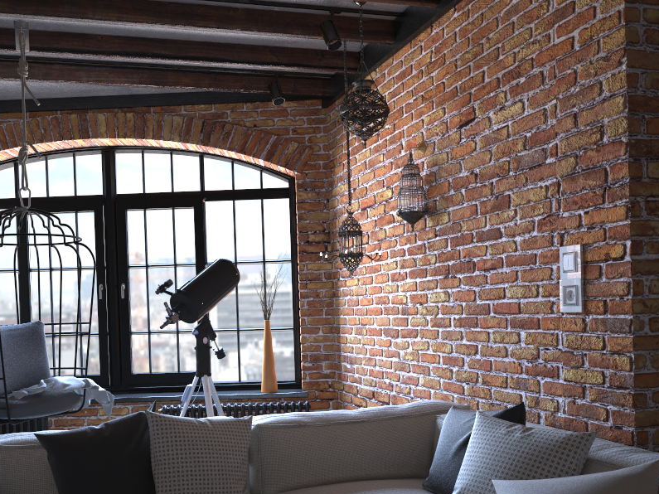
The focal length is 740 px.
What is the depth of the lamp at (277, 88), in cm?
496.2
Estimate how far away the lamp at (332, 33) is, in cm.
393.9
